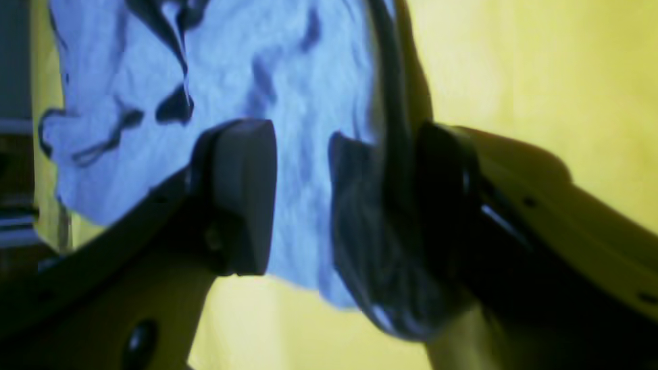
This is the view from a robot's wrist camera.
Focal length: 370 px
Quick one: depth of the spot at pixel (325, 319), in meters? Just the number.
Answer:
0.151
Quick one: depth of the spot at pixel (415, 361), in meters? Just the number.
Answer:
0.121
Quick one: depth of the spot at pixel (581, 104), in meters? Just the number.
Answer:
0.087
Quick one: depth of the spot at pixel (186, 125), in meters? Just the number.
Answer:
0.198
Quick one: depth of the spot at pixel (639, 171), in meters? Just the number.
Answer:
0.079
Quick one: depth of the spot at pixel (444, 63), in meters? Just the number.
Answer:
0.111
